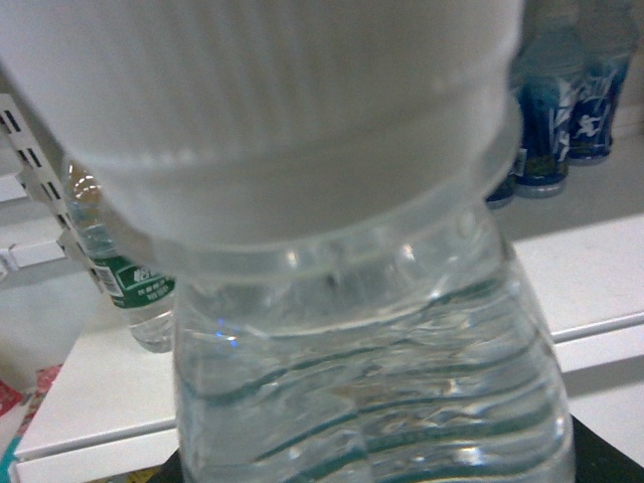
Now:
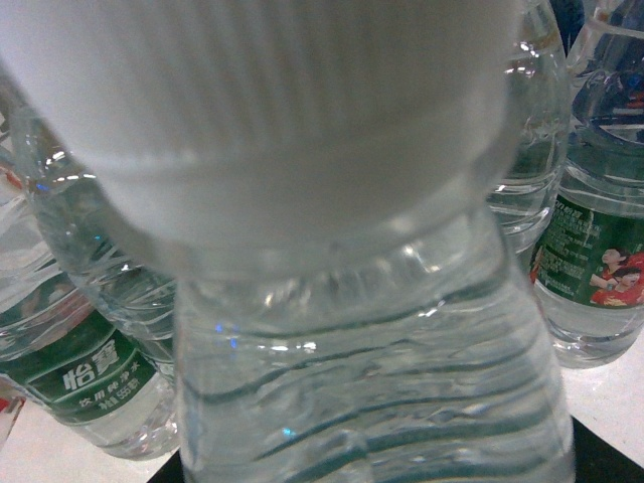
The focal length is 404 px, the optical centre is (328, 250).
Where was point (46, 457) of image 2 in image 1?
[97, 358]
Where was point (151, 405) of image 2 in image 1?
[173, 305]
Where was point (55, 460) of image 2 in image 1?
[103, 359]
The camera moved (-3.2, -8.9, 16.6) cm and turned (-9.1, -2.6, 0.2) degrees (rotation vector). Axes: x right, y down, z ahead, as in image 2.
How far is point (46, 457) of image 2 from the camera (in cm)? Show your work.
Match in image 1: (97, 358)
Lens distortion: small
With the camera's turn undone = (97, 358) rotated by (9.1, 2.6, -0.2) degrees = (127, 290)
Parallax in y = 290 - 457 = -167 px
Pixels from centre = 290 - 250 = 40 px
Depth = (focal length · move down - pixels from centre · move ahead) / parallax = (404 · (-8.9) - 40 · 16.6) / (-167) = (-3595.6 - 664) / (-167) = -4259.6 / (-167) = 25.5 cm
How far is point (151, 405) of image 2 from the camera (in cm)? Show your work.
Match in image 1: (173, 305)
Lens distortion: small
With the camera's turn undone = (173, 305) rotated by (9.1, 2.6, -0.2) degrees = (195, 241)
Parallax in y = 241 - 405 = -164 px
Pixels from centre = 241 - 250 = -9 px
Depth = (focal length · move down - pixels from centre · move ahead) / parallax = (404 · (-8.9) - (-9) · 16.6) / (-164) = (-3595.6 - (-149.4)) / (-164) = -3446.2 / (-164) = 21.0 cm
